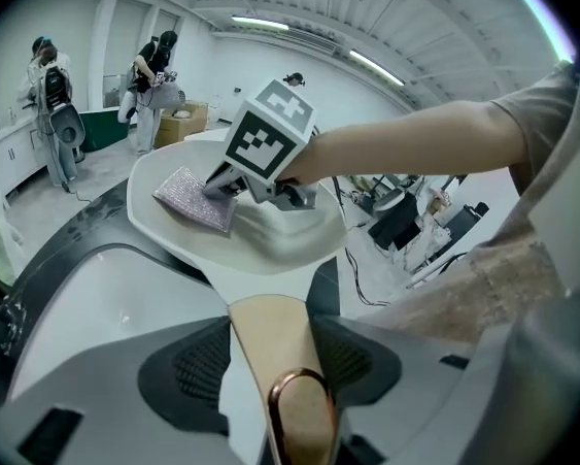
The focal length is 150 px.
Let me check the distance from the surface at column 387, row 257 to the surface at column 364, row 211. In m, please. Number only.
1.081

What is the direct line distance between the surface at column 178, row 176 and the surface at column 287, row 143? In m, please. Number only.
0.203

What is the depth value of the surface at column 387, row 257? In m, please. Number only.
2.113

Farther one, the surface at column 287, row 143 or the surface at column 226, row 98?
surface at column 226, row 98

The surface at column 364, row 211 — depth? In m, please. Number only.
2.888

